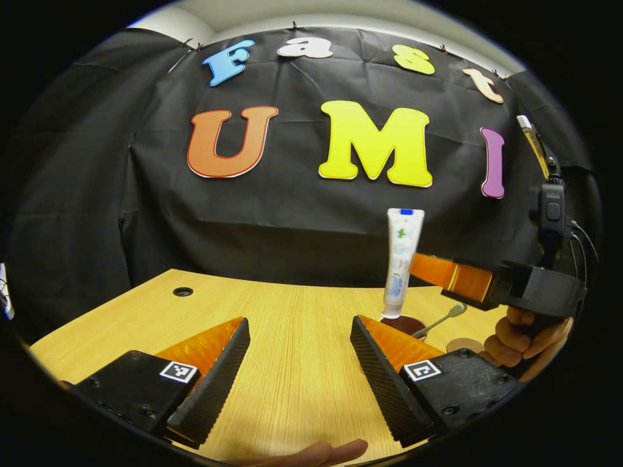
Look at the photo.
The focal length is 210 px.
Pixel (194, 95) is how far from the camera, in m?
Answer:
0.499m.
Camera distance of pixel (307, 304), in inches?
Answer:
17.5in.
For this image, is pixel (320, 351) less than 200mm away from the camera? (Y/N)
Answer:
N.
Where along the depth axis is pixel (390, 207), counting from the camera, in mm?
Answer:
539mm.
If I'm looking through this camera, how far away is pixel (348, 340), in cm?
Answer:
31.5cm.
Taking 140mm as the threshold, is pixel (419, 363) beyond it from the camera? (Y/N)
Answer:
N.
